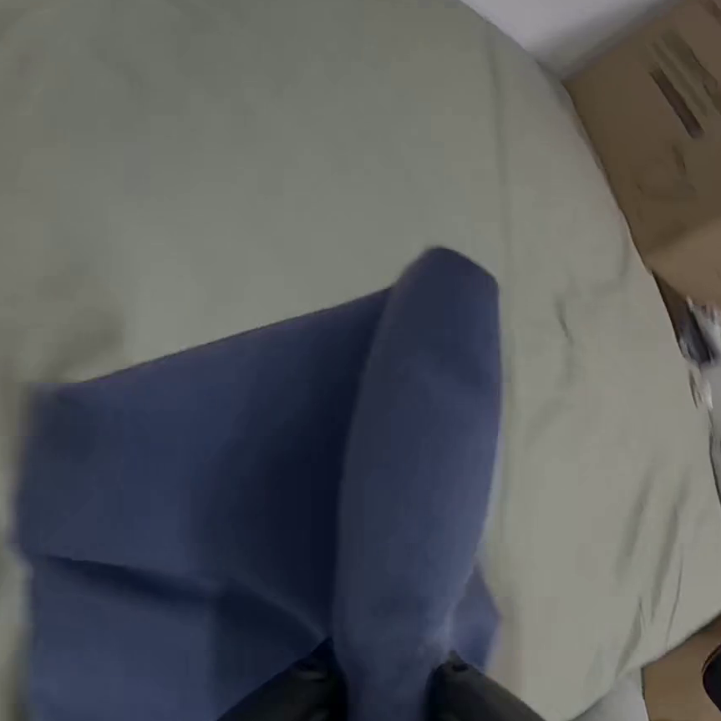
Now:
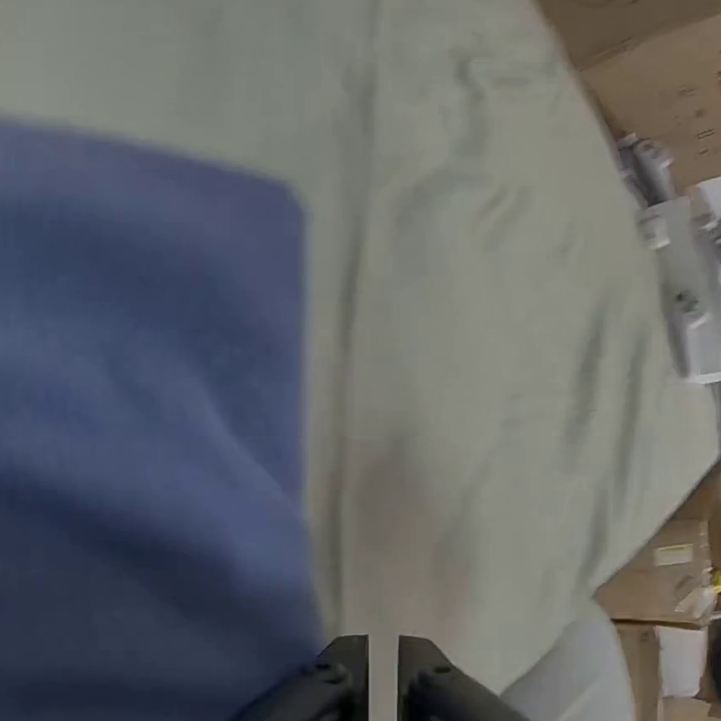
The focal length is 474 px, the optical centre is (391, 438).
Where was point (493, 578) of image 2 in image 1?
[564, 648]
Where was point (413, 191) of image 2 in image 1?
[533, 427]
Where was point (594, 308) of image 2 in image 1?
[642, 476]
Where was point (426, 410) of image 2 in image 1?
[535, 554]
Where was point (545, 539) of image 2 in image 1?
[597, 630]
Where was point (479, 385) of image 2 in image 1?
[562, 539]
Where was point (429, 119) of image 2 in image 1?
[541, 370]
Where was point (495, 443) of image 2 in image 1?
[569, 572]
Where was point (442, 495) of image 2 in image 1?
[540, 599]
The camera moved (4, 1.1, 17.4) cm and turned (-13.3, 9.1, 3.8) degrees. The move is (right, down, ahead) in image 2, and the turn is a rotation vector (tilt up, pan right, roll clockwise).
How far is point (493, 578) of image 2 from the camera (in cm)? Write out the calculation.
In image 1: (564, 648)
Lens distortion: too large to triangulate
Estimated depth ≈ 20.7 cm
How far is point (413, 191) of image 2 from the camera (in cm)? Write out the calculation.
In image 1: (533, 427)
Lens distortion: too large to triangulate
Estimated depth ≈ 19.7 cm
